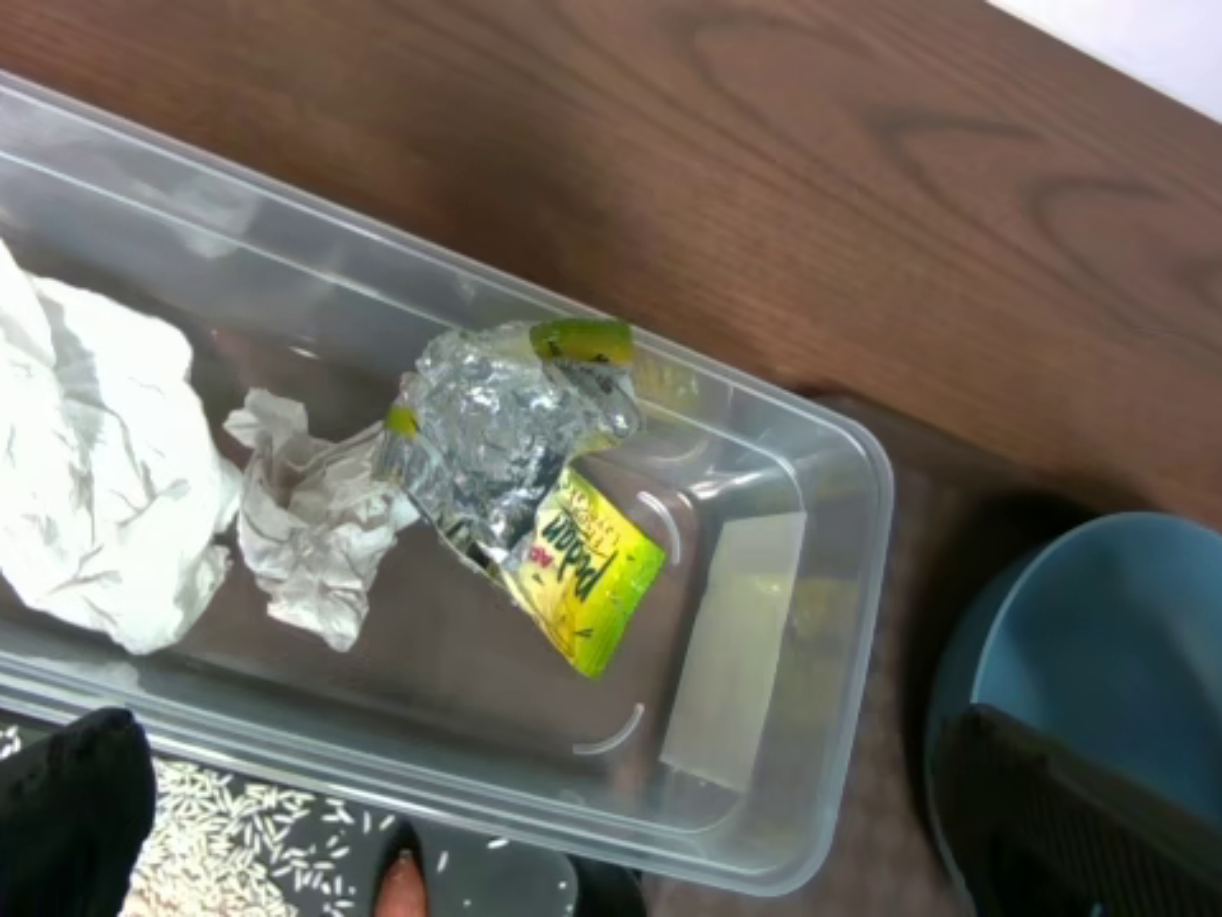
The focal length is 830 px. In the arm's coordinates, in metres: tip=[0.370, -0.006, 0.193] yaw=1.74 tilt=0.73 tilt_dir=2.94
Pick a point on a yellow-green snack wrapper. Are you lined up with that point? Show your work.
Yellow-green snack wrapper: pixel (579, 571)
Going straight down, the gripper lands at: (356, 674)
Error right in the picture ≈ 0.074 m
Error up in the picture ≈ 0.037 m
Picture right, in the arm's axes = (cos(yaw), sin(yaw)) = (cos(1.74), sin(1.74)) = (-0.168, 0.986)
Picture up, in the arm's axes = (-sin(yaw), cos(yaw)) = (-0.986, -0.168)
Move = error right × picture right + error up × picture up = 0.074 × (-0.168, 0.986) + 0.037 × (-0.986, -0.168) = (-0.049, 0.067) m
Target = tip + move = (0.370, -0.006) + (-0.049, 0.067) = (0.321, 0.061) m
Length of the move = √((-0.049)² + 0.067²) = 0.083 m
Lined up (within 0.02 m)? 0.083 ≥ 0.02, so no
